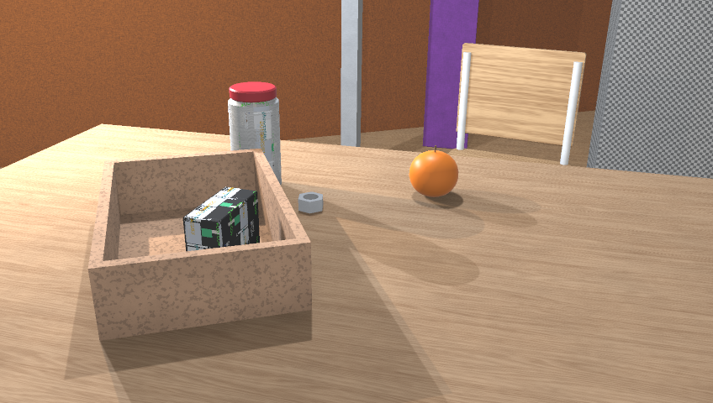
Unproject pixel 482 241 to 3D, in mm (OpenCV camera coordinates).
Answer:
(154, 49, 810)

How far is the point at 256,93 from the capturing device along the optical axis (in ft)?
2.896

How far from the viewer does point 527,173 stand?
1.038 metres

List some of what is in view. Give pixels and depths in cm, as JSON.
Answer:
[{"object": "jar", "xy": [256, 121], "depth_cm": 89.4}, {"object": "nut", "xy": [310, 202], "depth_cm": 87.6}]

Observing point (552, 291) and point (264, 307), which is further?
point (552, 291)

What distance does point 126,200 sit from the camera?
858 millimetres

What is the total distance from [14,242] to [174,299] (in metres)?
0.303

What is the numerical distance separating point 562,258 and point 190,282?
1.398 feet

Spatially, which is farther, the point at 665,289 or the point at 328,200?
the point at 328,200

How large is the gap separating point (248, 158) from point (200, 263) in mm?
301

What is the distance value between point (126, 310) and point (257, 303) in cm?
12.0

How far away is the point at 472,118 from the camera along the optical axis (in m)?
2.424

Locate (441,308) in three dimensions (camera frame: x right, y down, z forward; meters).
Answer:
(0.085, 0.108, 0.666)

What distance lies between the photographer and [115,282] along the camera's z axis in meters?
0.590

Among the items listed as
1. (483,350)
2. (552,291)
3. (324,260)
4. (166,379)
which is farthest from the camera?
(324,260)

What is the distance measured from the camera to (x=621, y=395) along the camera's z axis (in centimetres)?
54.5

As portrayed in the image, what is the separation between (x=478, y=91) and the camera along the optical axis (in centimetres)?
237.8

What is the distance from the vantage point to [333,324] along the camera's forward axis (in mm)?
637
